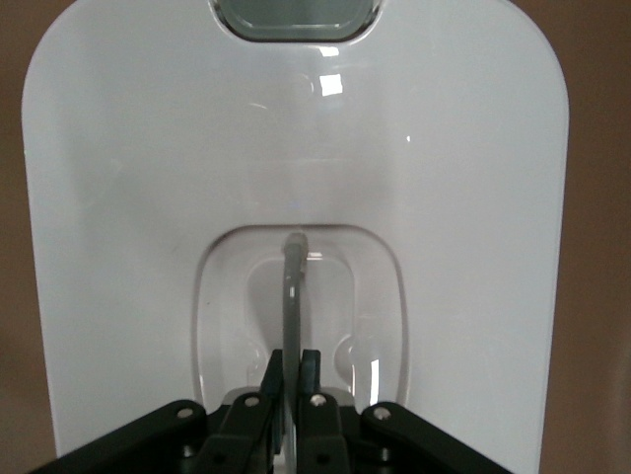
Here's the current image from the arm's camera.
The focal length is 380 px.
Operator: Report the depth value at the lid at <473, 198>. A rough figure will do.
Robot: Depth: 16 cm.
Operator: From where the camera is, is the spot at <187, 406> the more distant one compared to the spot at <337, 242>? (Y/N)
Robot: N
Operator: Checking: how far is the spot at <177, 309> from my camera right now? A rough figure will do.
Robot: The depth is 17 cm.
